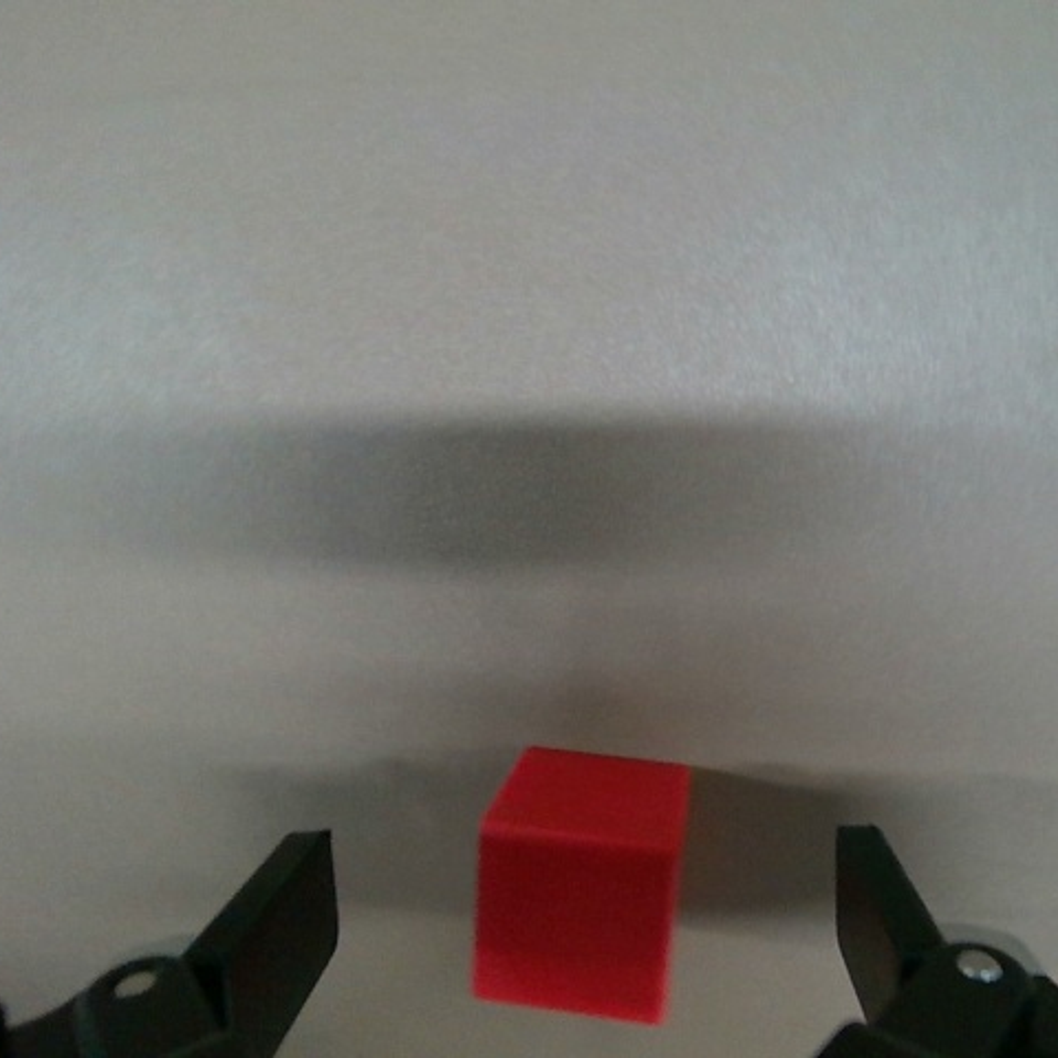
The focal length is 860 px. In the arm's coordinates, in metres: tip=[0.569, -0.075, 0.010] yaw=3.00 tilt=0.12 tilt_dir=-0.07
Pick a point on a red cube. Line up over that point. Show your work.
Red cube: at (585, 913)
Spot straight below the gripper: (586, 842)
Error right in the image ≈ 0.004 m
Error up in the image ≈ -0.001 m
Image right, in the arm's axes = (cos(yaw), sin(yaw)) = (cos(3.00), sin(3.00)) = (-0.990, 0.141)
Image up, in the arm's axes = (-sin(yaw), cos(yaw)) = (-0.141, -0.990)
Move = error right * image right + error up * image up = 0.004 * (-0.990, 0.141) + (-0.001) * (-0.141, -0.990) = (-0.004, 0.002) m
Target = tip + move = (0.569, -0.075) + (-0.004, 0.002) = (0.565, -0.073) m
Length of the move = sqrt((-0.004)^2 + 0.002^2) = 0.004 m
Lined up before moving (within 0.02 m)? 0.004 < 0.02, so yes
